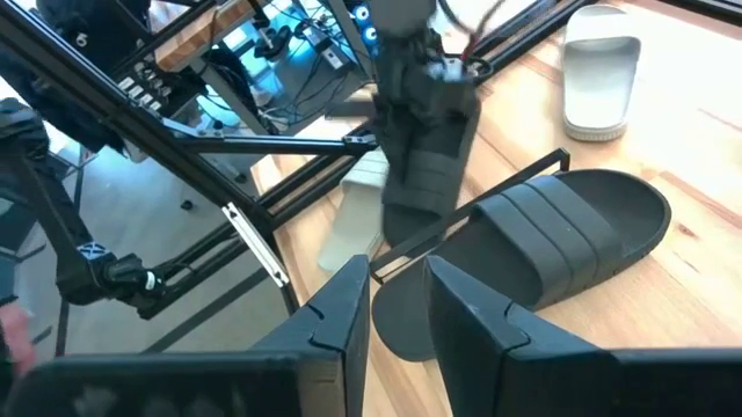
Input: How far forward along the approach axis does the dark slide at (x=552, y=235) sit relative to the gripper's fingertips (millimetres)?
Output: 149
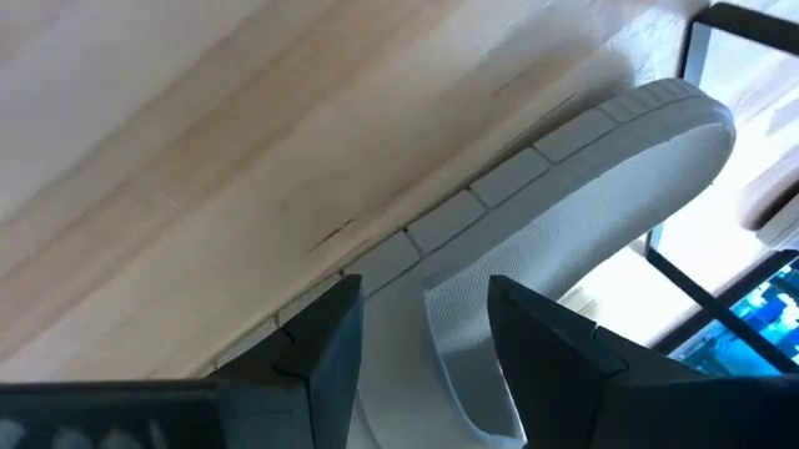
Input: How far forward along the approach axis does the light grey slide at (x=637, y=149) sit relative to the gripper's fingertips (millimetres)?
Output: 29
